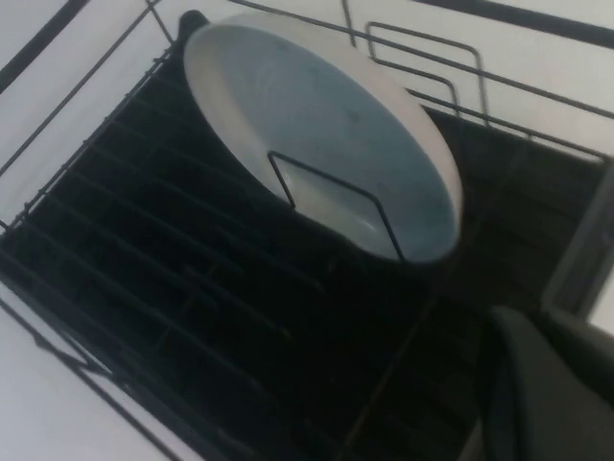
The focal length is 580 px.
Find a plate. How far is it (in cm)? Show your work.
Pixel: (275, 82)
Edge pixels: (202, 29), (457, 236)
Size in the image = √((457 - 202)² + (236 - 29)²) = 328 px
Physical size ≈ 18.0 cm
Distance from the camera = focal length × physical size / size in the image = 580 × 18.0 / 328 = 31.8 cm
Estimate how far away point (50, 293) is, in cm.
48.1
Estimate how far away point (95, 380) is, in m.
0.442
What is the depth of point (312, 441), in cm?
35.9
